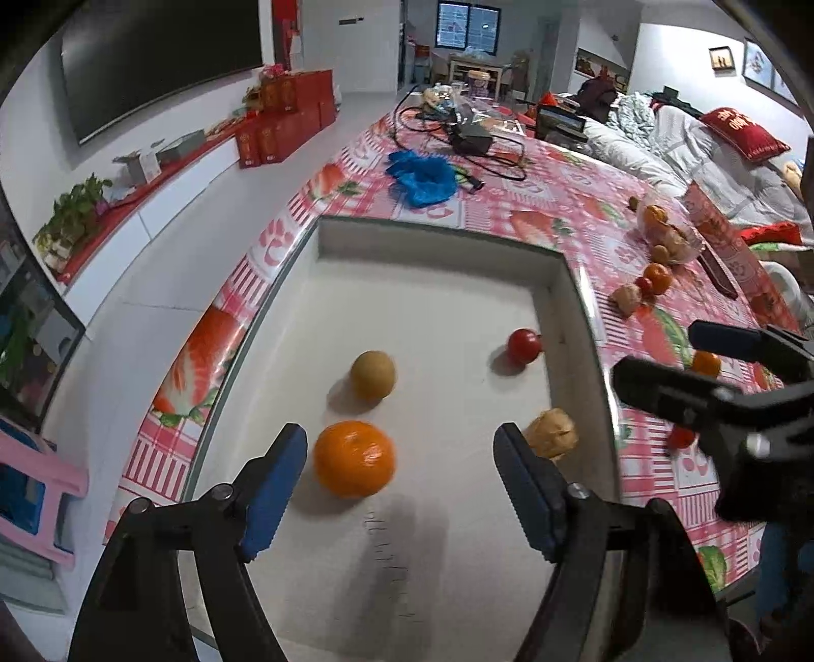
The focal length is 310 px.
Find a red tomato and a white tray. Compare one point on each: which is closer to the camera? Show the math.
Red tomato: pixel (524, 346), depth ≈ 18.5 cm
White tray: pixel (428, 569), depth ≈ 12.3 cm
Depths: 12.3 < 18.5
Answer: white tray
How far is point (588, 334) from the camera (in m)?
0.176
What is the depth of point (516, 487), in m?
0.090
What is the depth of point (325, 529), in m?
0.133
